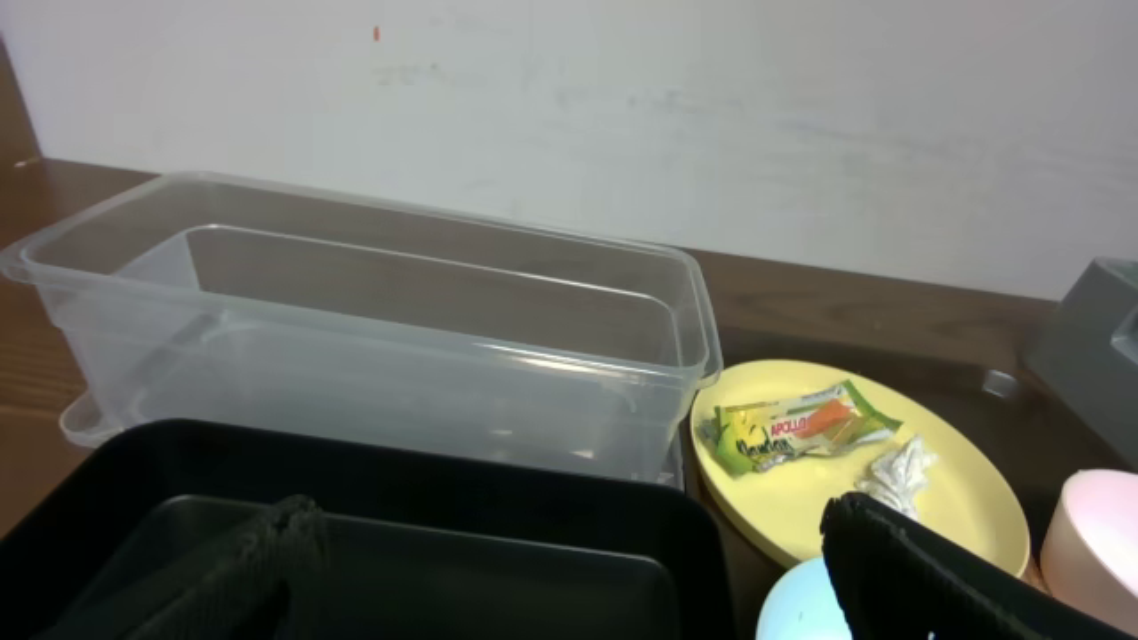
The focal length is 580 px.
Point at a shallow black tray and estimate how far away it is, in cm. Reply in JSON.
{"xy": [488, 550], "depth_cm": 27.4}
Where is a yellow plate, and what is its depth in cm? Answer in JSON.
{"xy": [772, 500], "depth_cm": 32.6}
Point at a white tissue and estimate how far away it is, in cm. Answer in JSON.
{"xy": [895, 480], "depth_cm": 33.7}
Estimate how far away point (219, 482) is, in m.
0.276
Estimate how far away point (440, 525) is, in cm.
28.0
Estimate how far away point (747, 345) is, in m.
0.458
